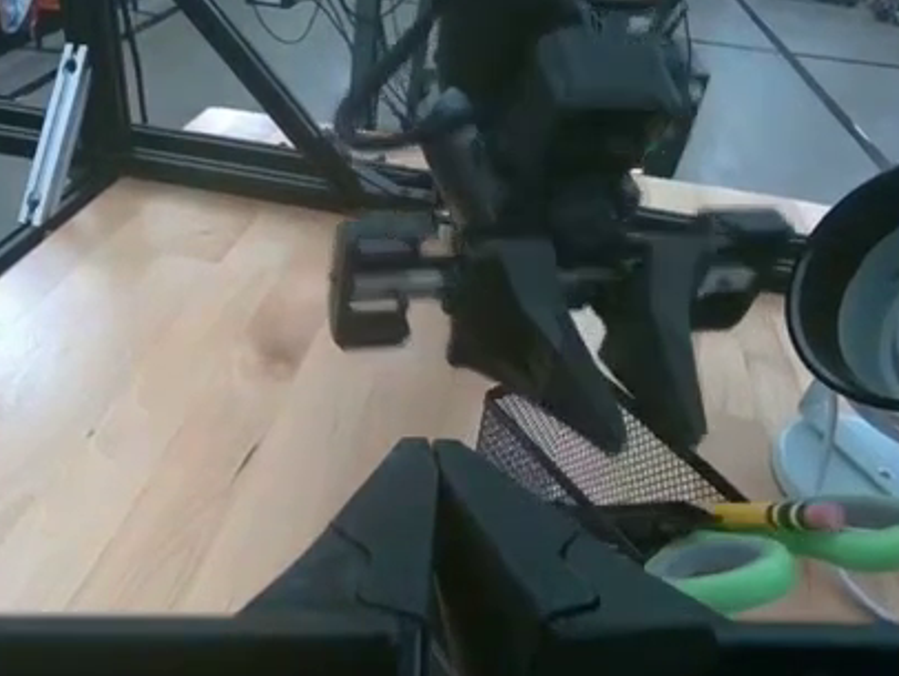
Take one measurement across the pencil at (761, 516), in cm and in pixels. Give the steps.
True size ≈ 3.5 cm
Edge pixels: (716, 516), (844, 516)
Size in pixels = 844 - 716 = 128 px
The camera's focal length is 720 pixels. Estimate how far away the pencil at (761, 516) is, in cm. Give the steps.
Depth = focal length · true size / size in pixels = 720 · 3.5 / 128 = 19.7 cm
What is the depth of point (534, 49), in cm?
26.3
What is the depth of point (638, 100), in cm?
24.8
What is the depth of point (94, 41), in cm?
58.0
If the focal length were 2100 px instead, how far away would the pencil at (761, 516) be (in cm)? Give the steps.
Depth = focal length · true size / size in pixels = 2100 · 3.5 / 128 = 57.4 cm
